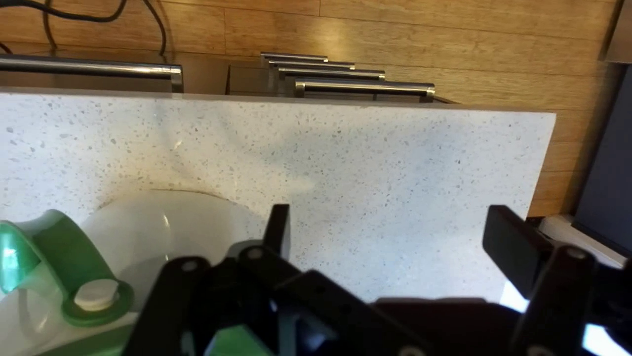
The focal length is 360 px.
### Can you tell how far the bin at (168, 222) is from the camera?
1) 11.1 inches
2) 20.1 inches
1)

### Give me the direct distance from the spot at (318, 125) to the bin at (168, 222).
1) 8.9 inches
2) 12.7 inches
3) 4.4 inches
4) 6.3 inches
4)

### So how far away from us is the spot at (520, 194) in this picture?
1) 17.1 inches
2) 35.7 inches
1)

